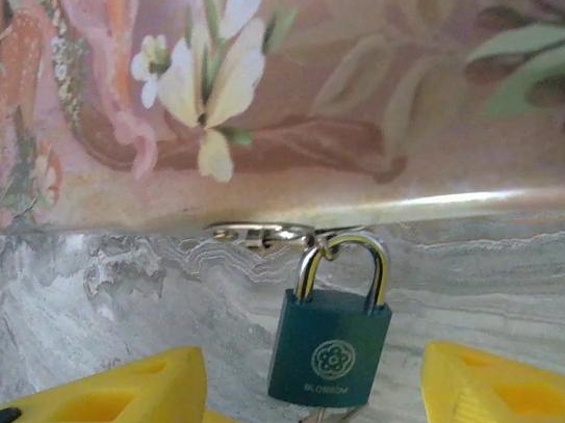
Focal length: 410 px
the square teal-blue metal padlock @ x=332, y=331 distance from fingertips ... 16 millimetres
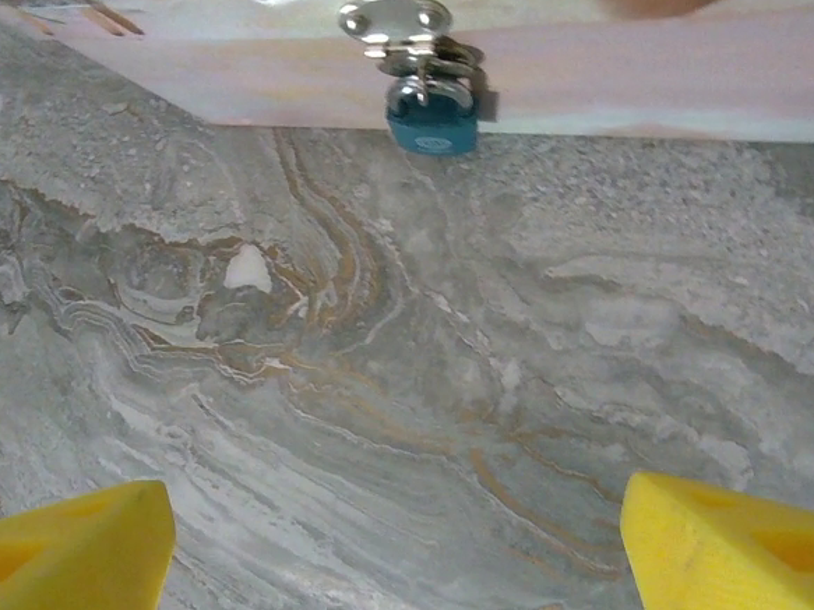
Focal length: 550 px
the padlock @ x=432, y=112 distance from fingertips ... 95 millimetres
